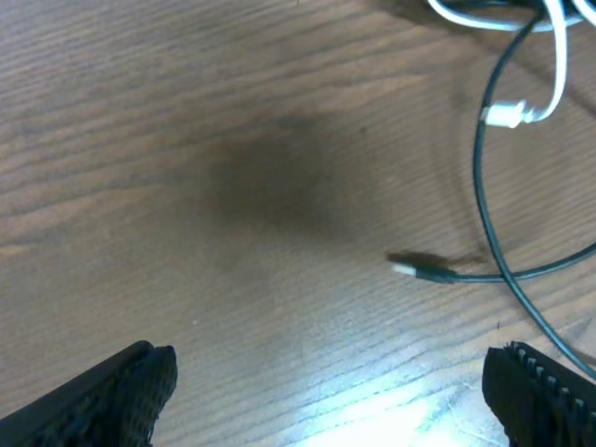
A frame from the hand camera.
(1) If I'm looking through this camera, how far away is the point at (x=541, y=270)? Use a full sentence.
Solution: The distance from the camera to the point at (x=541, y=270) is 23.1 centimetres.
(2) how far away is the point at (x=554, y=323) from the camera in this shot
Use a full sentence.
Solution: The point at (x=554, y=323) lies at roughly 22.6 centimetres from the camera.
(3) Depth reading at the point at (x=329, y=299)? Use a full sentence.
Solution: The point at (x=329, y=299) appears at a camera distance of 23.8 centimetres.
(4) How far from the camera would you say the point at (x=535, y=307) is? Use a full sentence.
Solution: The distance from the camera to the point at (x=535, y=307) is 22.9 centimetres.
